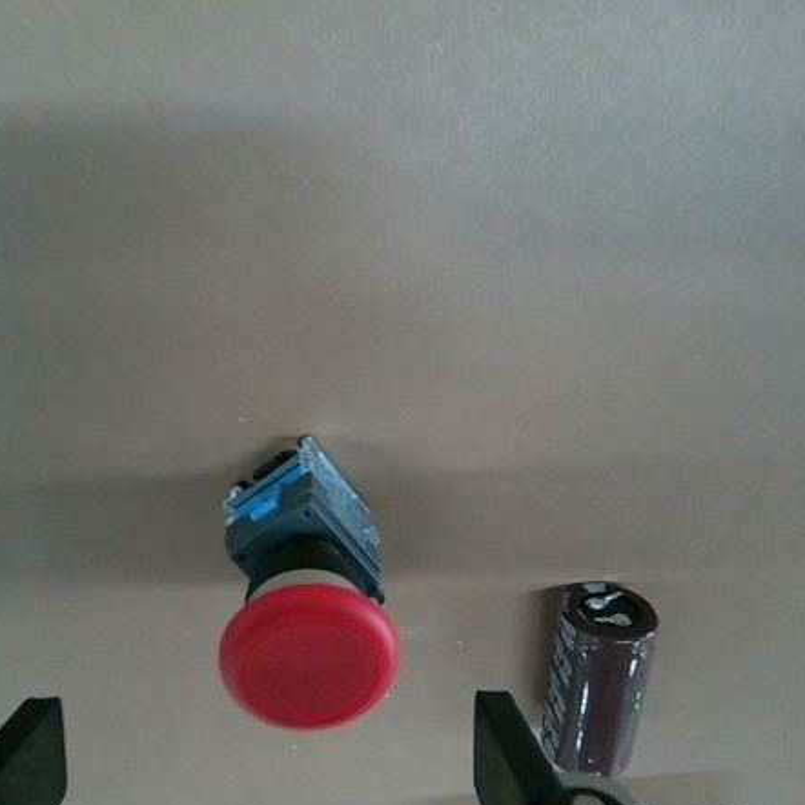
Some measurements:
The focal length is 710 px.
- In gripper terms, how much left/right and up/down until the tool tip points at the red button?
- right 9 millimeters / up 20 millimeters
